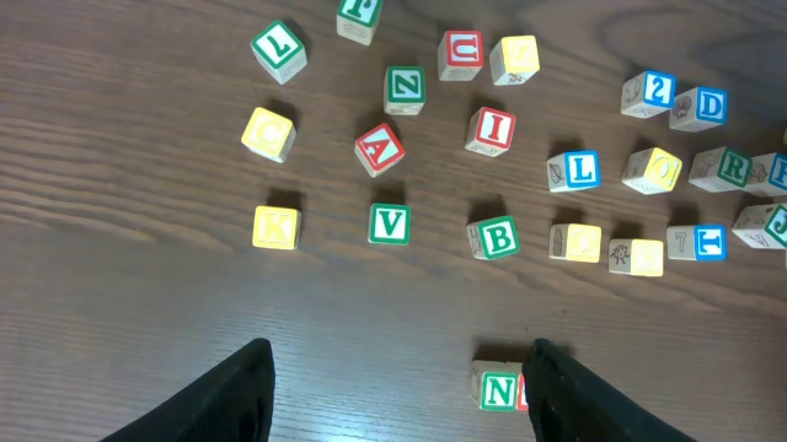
Would moving the gripper to the right take it toward the wooden block at (493, 123)? Return JSON.
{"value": true}

Is the green-faced cube at (406, 79) located at a straight-line distance greater than 20 centimetres from the gripper's fingertips? Return JSON.
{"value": true}

i'm wondering: would 53 centimetres forward leave the fingertips short of the wooden block at (493, 123)? Return JSON.
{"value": false}

